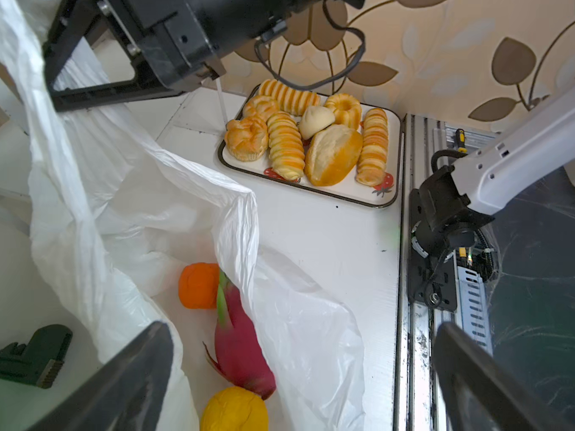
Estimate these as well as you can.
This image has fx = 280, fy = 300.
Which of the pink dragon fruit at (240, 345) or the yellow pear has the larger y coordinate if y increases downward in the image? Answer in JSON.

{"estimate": "the yellow pear"}

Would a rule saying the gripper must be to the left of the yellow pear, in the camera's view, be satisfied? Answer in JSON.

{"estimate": "no"}

